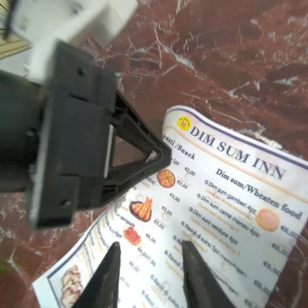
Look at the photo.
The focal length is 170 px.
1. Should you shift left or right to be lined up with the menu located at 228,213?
Right
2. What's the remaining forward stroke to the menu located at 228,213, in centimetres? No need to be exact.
4 centimetres
